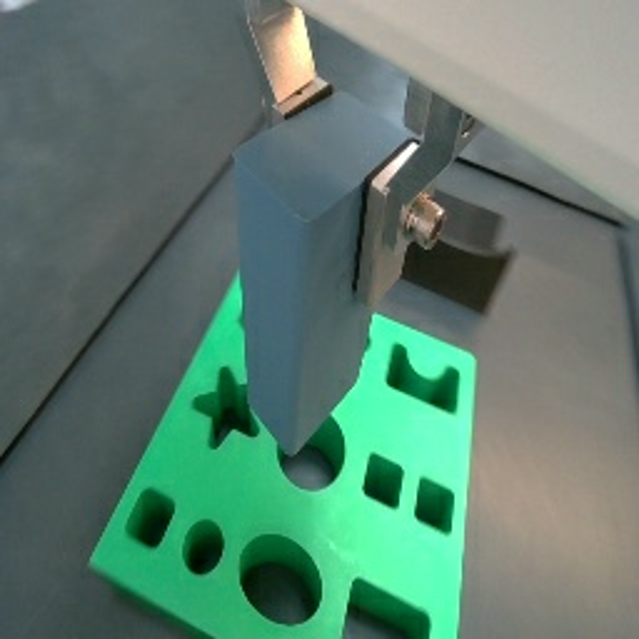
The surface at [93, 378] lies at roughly 36.8 cm from the camera.
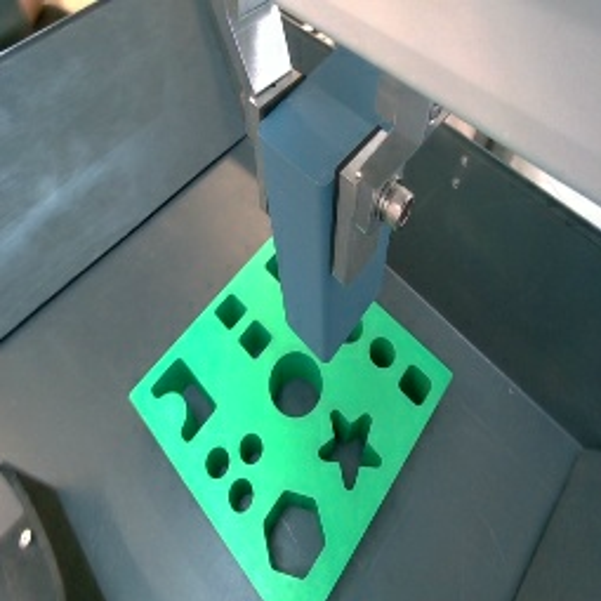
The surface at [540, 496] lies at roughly 36.5 cm from the camera.
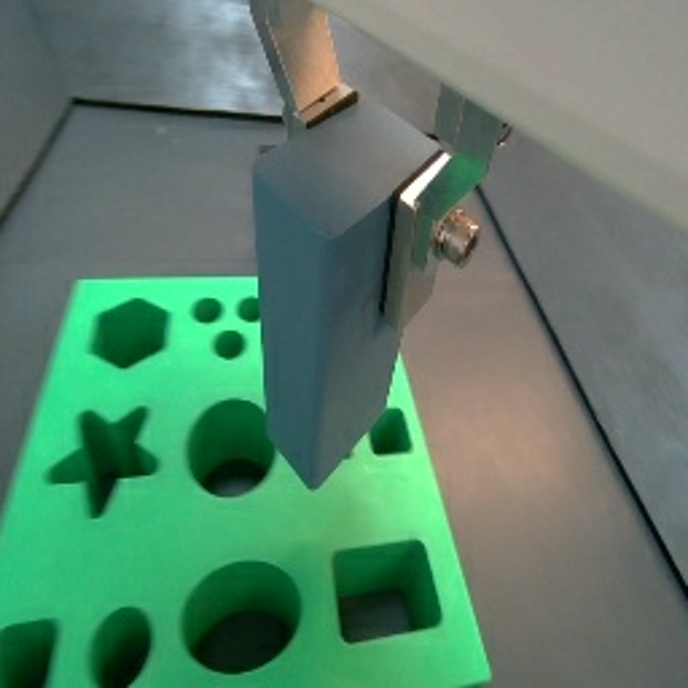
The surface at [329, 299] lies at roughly 11.0 cm from the camera.
